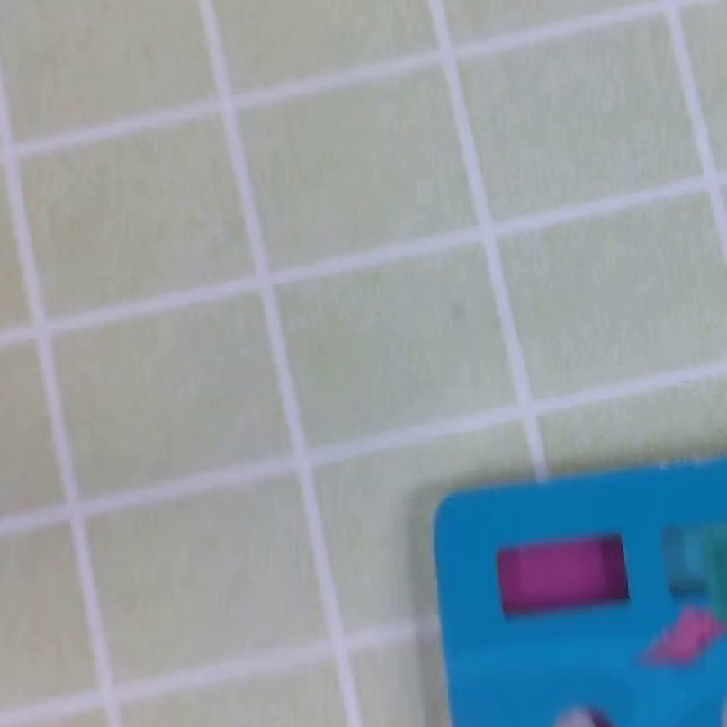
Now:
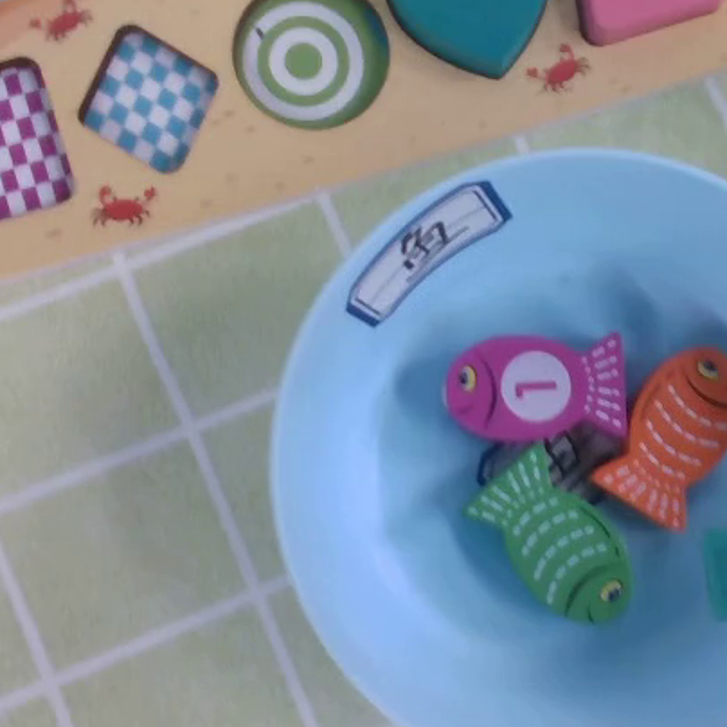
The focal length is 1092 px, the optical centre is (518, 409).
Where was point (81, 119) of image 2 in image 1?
out of view
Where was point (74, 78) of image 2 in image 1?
out of view
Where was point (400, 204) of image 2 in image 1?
out of view
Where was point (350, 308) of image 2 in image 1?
out of view
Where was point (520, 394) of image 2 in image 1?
out of view
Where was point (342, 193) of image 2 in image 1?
out of view
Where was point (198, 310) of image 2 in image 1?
out of view
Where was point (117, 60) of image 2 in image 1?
out of view
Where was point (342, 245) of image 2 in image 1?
out of view
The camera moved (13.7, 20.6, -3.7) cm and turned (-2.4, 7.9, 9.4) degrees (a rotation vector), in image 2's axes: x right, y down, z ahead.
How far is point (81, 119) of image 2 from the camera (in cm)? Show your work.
In image 1: out of view, so can't triangulate
Depth ≈ 25.4 cm
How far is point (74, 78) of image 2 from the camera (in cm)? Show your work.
In image 1: out of view, so can't triangulate
Depth ≈ 25.5 cm
